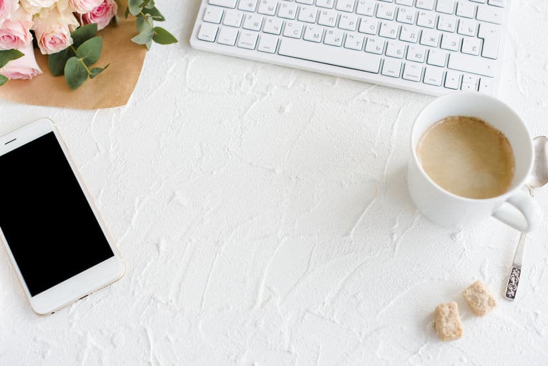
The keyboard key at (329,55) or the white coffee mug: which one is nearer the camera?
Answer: The white coffee mug
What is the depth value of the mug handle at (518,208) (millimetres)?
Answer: 572 mm
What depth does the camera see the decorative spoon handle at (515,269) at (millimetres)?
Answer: 617 mm
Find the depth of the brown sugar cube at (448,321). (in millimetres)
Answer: 602 mm
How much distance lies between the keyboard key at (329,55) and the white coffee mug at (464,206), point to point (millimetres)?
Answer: 183 mm
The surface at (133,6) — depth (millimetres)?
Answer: 661 mm
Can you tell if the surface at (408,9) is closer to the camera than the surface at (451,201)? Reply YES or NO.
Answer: NO
